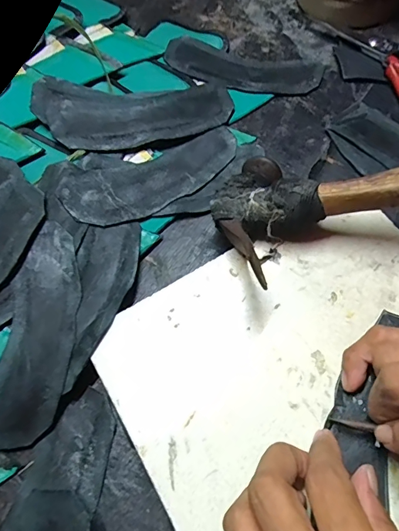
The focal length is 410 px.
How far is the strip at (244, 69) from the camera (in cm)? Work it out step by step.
Endpoints: (164, 52), (320, 84)
Real size ≈ 15.0 cm
Apparent size = √((320 − 164)² + (84 − 52)²) = 159 px
Depth = focal length × real size ÷ apparent size = 410 × 15.0 ÷ 159 = 38.7 cm
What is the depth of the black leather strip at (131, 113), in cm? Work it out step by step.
Endpoints: (30, 110), (228, 121)
Real size ≈ 16.7 cm
Apparent size = √((228 − 30)² + (121 − 110)²) = 198 px
Depth = focal length × real size ÷ apparent size = 410 × 16.7 ÷ 198 = 34.6 cm
